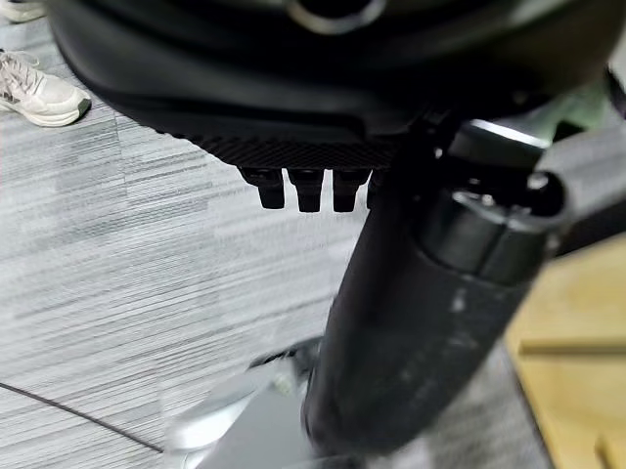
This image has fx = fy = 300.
Operator: Depth reading at the spot at pixel x=495, y=299? Don't use digits.
Robot: Five centimetres
Operator: From where the camera sits, does the spot at pixel x=83, y=101 lie nearer than the spot at pixel x=279, y=113?
Robot: No
Operator: Find the distance between the spot at pixel x=9, y=343 and the camera. Don't use digits.
Robot: Fifty-four centimetres
Operator: Which has the lower depth value, the spot at pixel x=389, y=341 or the spot at pixel x=106, y=168?
Robot: The spot at pixel x=389, y=341
Operator: What depth does the camera see the spot at pixel x=376, y=371 at? Don't use digits.
Robot: Seven centimetres
